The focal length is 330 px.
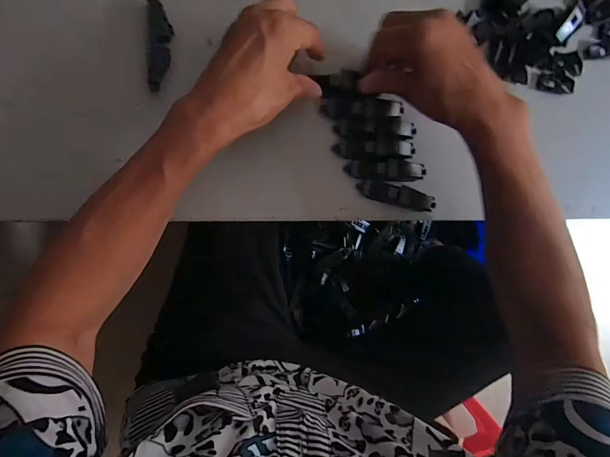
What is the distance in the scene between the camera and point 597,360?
9.87 inches

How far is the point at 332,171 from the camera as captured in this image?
33.8cm

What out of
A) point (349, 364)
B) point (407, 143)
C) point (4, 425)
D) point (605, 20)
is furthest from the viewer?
point (349, 364)

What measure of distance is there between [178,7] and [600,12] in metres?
0.457

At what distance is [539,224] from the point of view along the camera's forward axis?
263mm

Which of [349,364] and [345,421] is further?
[349,364]

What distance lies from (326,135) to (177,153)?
0.157 metres

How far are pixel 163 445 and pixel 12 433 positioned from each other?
8.2cm

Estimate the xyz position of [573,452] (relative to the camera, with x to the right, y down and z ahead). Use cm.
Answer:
(17.3, 14.5, 20.4)

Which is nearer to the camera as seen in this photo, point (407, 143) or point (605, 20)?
point (407, 143)

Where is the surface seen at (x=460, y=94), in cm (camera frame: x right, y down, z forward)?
(12.1, -10.4, 25.5)

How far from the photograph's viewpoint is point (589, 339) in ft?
0.837

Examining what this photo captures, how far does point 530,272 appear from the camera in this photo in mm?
272

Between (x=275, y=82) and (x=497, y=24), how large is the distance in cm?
26.1

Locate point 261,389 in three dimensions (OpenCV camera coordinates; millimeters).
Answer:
(-38, 142, 281)

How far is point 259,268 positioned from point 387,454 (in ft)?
0.902

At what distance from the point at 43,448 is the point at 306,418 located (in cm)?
16.6

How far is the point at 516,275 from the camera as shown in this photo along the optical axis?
0.280m

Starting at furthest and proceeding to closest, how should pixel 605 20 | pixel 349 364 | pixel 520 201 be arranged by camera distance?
1. pixel 349 364
2. pixel 605 20
3. pixel 520 201

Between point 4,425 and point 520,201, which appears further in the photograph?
point 520,201

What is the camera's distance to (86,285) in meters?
0.237

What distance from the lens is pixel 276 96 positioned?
257 millimetres

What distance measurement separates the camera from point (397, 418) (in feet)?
0.911
